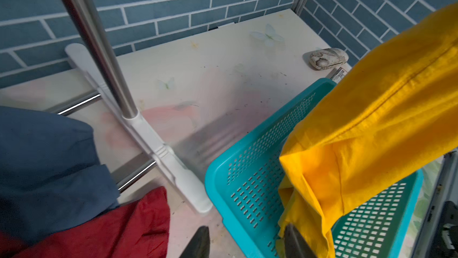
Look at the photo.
**Question:** how far in front of the tool tip is the slate blue t-shirt seen at (x=44, y=153), along the approach
**Answer:** The slate blue t-shirt seen at (x=44, y=153): 0.152 meters.

**Question:** Tell me whether the slate blue t-shirt seen at (x=44, y=153) is left or right of the end effector.
**Answer:** Left!

